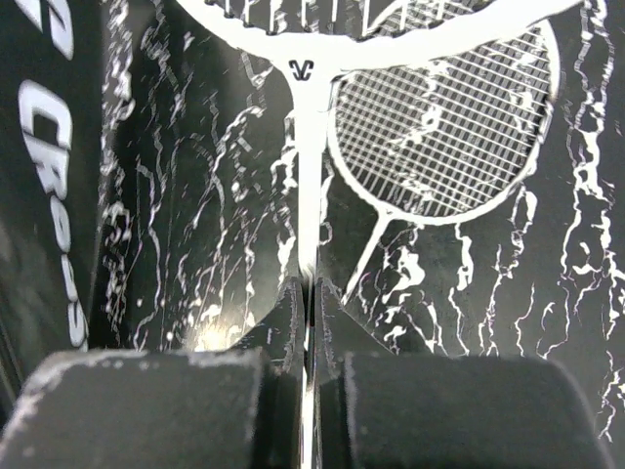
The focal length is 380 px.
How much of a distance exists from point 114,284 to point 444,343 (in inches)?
13.79

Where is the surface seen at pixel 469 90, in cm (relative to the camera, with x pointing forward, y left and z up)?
(36.9, -14.8, 14.4)

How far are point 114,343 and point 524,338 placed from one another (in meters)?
0.423

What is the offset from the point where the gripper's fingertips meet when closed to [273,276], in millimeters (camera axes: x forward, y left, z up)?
(243, 42, -19)

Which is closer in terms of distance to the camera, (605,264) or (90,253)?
(605,264)

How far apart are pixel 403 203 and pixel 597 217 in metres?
0.181

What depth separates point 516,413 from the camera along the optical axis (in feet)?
0.102

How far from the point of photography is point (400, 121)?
37.6 centimetres

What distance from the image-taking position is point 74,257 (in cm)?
38.5

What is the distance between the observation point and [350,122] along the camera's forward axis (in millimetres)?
379

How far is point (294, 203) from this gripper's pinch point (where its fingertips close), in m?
0.248

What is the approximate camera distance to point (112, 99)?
0.410 meters

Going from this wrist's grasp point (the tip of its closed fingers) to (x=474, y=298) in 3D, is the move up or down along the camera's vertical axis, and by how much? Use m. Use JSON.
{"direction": "down", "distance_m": 0.039}

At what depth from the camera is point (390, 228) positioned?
1.237ft

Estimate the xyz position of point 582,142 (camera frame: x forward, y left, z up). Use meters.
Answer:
(0.357, -0.252, 0.091)

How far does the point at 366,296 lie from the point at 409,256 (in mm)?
58

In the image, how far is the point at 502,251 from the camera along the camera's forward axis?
1.202ft

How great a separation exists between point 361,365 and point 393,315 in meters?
0.358

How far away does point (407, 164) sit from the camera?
1.230ft

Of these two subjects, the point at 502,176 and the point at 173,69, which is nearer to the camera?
the point at 502,176

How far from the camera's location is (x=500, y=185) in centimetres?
36.3

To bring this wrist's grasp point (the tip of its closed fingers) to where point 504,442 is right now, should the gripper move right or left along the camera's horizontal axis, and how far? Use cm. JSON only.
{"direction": "right", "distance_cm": 1.7}

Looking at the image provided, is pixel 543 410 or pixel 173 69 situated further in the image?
pixel 173 69

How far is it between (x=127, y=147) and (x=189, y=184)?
82mm

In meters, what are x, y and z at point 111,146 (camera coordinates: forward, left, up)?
(0.411, 0.221, 0.100)
